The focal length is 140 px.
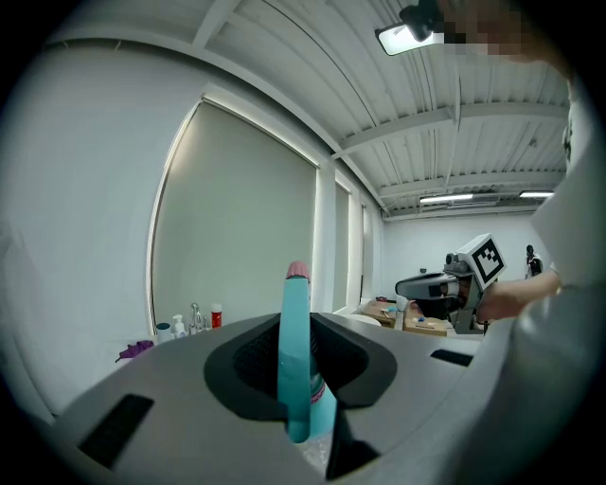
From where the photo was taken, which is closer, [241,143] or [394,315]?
[241,143]

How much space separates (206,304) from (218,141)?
1.169 m

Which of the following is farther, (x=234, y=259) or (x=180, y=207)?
(x=234, y=259)

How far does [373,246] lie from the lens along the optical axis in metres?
2.826

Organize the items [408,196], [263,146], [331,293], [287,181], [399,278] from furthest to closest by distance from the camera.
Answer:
[399,278] > [408,196] > [331,293] > [287,181] > [263,146]

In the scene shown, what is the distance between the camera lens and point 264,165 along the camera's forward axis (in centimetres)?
117.2

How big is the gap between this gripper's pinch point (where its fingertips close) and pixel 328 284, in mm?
1542

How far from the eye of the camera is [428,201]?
228.1 centimetres

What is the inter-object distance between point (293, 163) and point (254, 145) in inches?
19.00

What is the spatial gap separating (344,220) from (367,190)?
1.174m

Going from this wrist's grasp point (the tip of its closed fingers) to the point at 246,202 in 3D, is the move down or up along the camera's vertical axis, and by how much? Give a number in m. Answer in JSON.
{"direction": "up", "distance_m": 0.375}

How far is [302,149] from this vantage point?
1.471 meters

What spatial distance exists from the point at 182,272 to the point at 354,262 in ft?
7.376

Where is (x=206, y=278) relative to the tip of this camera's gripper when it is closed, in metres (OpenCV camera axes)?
(-0.632, 0.174, 0.708)

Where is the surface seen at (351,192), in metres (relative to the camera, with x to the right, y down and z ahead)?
(0.881, -0.908, 2.410)

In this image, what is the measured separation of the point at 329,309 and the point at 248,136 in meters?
1.952

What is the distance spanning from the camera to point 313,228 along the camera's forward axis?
167.9 cm

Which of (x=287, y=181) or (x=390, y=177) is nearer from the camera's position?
(x=287, y=181)

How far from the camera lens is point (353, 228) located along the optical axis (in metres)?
2.351

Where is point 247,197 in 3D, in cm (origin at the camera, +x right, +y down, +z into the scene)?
(-43.3, -36.1, 105.7)

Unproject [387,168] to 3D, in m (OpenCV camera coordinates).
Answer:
(1.475, -1.305, 2.096)

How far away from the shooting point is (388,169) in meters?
2.119

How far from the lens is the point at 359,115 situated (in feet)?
3.947

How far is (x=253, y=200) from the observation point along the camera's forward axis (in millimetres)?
1096

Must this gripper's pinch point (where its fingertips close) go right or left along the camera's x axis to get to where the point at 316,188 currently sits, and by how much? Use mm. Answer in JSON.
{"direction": "right", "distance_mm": 170}

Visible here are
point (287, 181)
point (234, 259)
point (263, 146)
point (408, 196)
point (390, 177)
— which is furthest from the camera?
point (408, 196)

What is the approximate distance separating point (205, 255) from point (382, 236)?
389.8 cm
